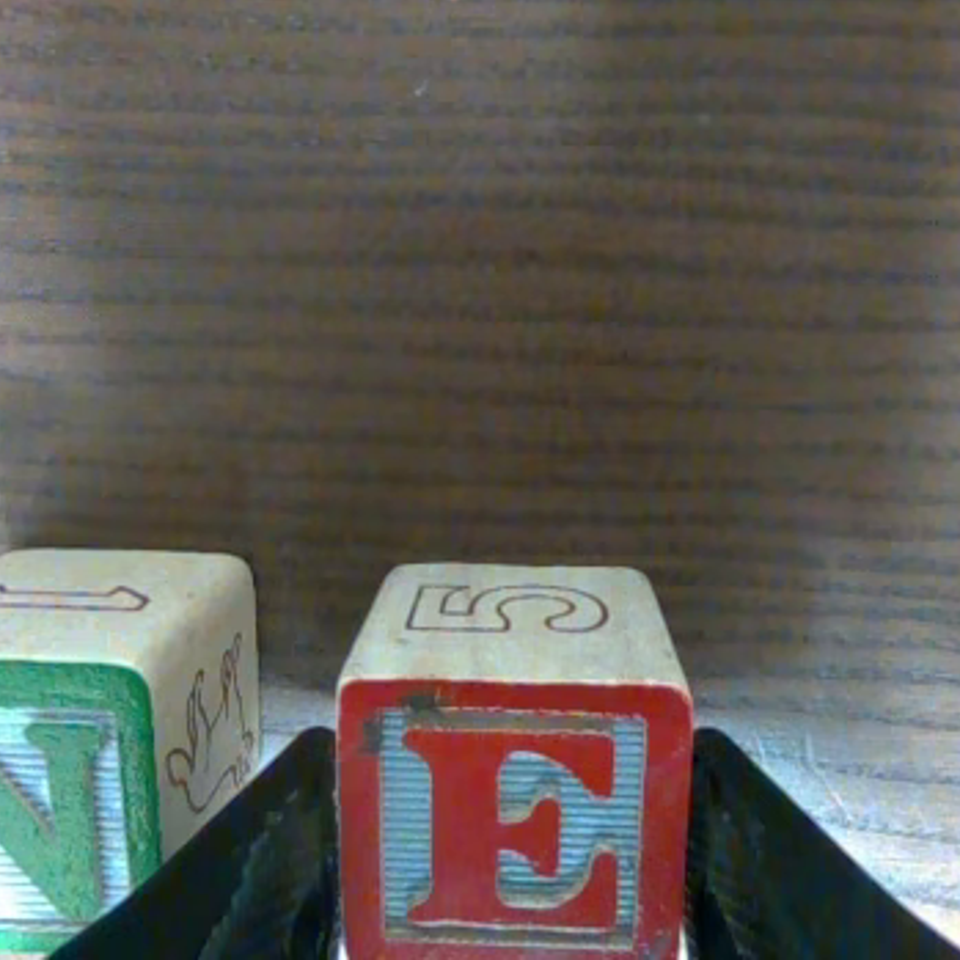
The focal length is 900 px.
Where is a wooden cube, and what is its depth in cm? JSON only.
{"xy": [510, 689], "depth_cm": 7.4}
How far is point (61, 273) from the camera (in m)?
0.098
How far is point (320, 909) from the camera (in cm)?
8.6
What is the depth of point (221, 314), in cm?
9.8
